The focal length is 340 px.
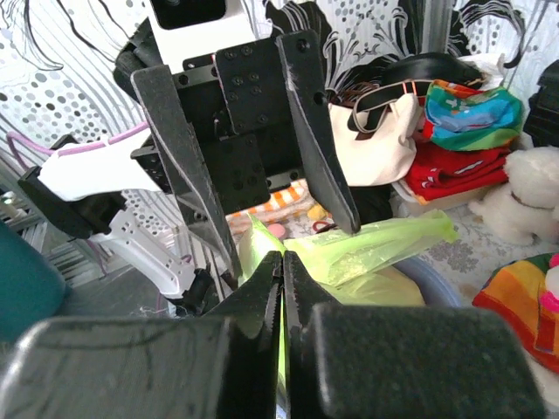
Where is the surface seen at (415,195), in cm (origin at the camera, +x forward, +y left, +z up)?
(71.3, -28.3, 3.9)

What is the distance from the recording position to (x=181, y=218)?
0.991m

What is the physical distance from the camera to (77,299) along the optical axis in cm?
89.7

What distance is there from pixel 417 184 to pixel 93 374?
29.90 inches

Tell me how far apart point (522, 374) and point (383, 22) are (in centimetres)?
93.6

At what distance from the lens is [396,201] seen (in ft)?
2.747

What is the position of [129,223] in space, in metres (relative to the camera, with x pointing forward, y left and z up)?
(0.562, 0.251, -0.016)

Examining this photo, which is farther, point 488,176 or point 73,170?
point 488,176

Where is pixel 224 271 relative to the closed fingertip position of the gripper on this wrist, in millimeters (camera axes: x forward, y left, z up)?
(681, 139, -122)

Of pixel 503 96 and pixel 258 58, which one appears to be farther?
pixel 503 96

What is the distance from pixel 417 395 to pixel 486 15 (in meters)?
0.918

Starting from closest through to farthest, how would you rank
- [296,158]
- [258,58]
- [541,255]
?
[258,58], [296,158], [541,255]

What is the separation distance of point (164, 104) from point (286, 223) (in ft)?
2.445

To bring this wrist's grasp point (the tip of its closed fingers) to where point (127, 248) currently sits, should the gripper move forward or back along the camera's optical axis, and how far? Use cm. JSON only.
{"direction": "forward", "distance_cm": 41.7}

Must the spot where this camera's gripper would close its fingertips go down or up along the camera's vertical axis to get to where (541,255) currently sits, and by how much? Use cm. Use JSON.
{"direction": "down", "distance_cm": 6.0}

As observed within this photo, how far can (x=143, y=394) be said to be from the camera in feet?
0.098

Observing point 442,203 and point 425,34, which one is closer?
point 442,203

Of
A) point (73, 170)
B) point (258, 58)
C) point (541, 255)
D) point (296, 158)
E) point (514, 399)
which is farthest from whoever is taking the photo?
point (541, 255)

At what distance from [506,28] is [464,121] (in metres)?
0.200

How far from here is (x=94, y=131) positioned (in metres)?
0.742

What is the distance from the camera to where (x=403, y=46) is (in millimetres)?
868

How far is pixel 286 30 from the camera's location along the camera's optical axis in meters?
0.742

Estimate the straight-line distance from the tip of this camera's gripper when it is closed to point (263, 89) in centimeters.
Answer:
8.7

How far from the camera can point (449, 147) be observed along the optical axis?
722mm

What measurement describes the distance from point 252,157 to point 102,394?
170mm

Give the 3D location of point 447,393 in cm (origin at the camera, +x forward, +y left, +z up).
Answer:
(3.0, -1.5, -1.6)

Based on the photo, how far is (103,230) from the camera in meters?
0.520
